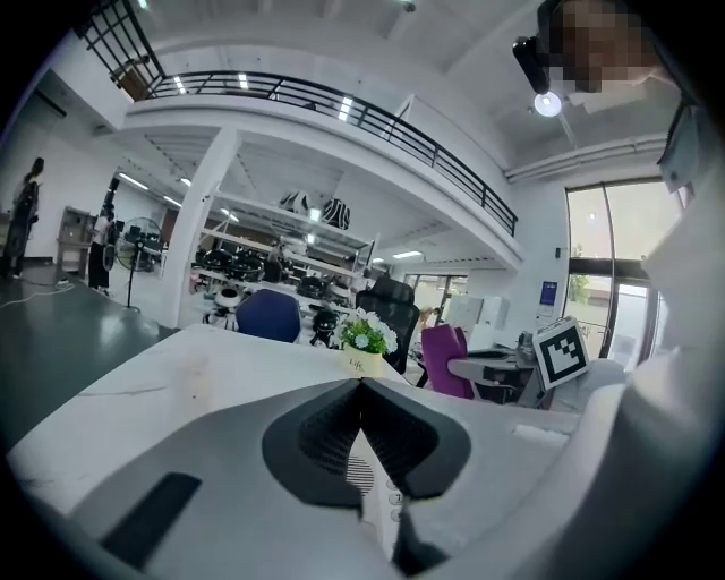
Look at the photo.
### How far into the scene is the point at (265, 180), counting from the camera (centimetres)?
Around 287.8 cm.

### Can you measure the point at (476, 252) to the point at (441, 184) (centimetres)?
About 222.2 cm.

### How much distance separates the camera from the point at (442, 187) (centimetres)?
The point at (442, 187) sits about 195.6 cm away.

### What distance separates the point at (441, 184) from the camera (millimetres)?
1939 mm, roughly.

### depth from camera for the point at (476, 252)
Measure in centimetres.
The point at (476, 252) sits about 341.6 cm away.

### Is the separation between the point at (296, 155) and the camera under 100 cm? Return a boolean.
False

